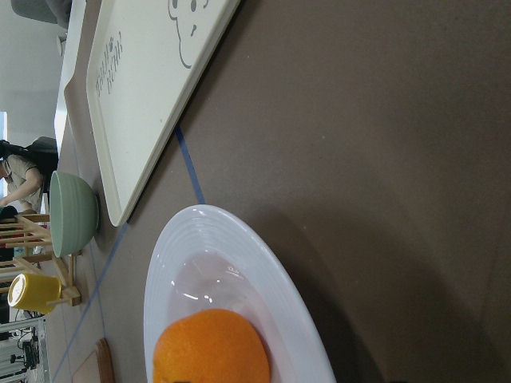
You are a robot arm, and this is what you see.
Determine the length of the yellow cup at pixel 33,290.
Roughly 9 cm.
